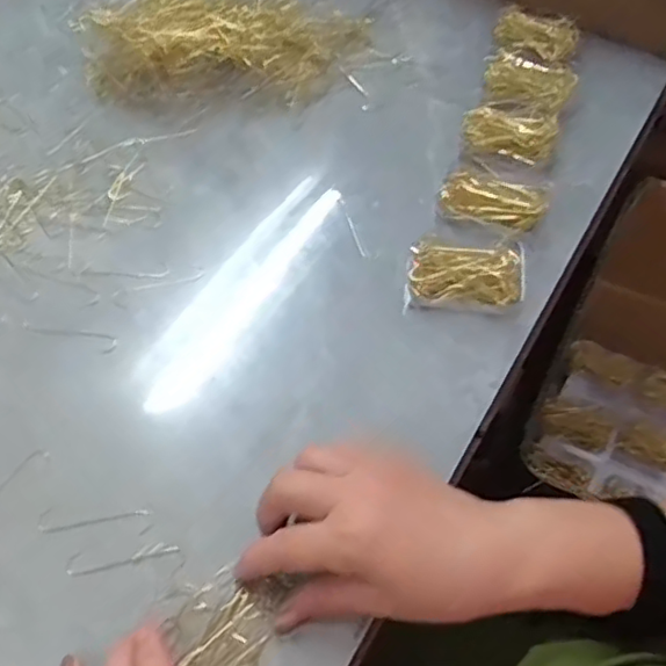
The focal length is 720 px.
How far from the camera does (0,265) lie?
50.7 centimetres

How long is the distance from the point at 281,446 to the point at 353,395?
0.186 ft

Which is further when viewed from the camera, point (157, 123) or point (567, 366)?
point (567, 366)

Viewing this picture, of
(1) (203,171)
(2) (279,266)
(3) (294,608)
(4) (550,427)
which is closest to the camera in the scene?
(3) (294,608)

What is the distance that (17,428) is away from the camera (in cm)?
43.6

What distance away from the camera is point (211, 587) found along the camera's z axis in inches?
15.18

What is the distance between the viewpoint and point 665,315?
0.792 m

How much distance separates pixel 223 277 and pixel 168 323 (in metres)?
0.052

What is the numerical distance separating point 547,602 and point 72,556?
251mm

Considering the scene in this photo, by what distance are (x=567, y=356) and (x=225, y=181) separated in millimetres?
468

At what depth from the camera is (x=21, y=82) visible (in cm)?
60.8

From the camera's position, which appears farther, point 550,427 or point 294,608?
point 550,427

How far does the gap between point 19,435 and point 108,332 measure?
0.085 metres

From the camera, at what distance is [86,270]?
1.647 ft

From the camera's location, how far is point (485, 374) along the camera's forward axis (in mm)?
470

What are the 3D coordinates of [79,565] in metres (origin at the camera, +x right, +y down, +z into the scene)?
(-0.138, 0.127, 0.394)

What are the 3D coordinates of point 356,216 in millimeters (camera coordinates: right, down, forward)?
(18, -86, 535)

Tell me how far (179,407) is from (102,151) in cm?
23.9

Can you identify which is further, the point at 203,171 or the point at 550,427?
the point at 550,427

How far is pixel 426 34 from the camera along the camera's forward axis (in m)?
0.669

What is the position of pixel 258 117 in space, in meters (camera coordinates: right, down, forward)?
(-0.062, -0.178, 0.596)

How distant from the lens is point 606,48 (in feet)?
2.106

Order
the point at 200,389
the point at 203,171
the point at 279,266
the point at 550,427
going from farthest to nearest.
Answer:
the point at 550,427 > the point at 203,171 > the point at 279,266 > the point at 200,389
